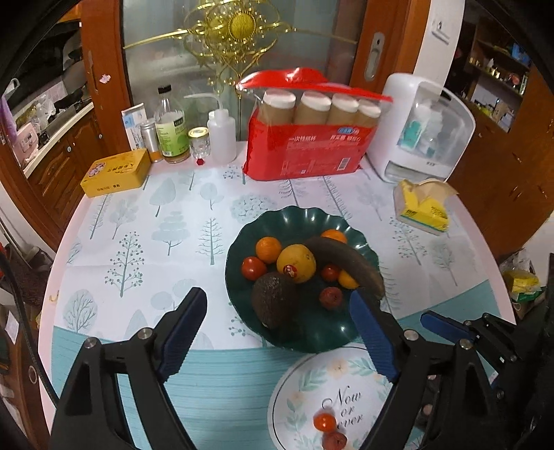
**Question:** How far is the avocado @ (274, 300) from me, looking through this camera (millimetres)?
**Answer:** Approximately 242 millimetres.

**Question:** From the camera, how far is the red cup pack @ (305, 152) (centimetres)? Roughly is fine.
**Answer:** Approximately 40 centimetres.

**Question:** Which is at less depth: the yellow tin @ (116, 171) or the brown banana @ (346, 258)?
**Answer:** The brown banana.

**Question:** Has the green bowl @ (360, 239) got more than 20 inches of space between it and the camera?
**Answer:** No.

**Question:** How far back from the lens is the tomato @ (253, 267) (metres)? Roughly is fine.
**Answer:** Approximately 0.29 metres.

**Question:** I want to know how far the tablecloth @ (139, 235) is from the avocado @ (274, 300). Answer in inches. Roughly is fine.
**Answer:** Approximately 11 inches.

